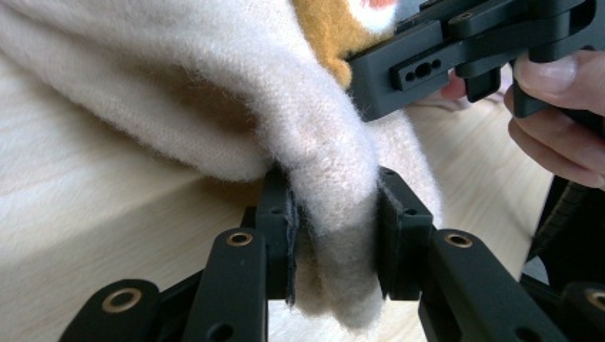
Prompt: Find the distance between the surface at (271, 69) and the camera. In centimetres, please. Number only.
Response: 7.8

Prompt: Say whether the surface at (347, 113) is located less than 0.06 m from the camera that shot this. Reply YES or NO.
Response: NO

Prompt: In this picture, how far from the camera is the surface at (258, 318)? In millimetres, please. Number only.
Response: 48

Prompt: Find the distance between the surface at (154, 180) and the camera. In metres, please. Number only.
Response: 0.108

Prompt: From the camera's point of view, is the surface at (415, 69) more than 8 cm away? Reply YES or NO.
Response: YES

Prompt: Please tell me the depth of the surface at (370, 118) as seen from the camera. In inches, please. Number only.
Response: 4.1

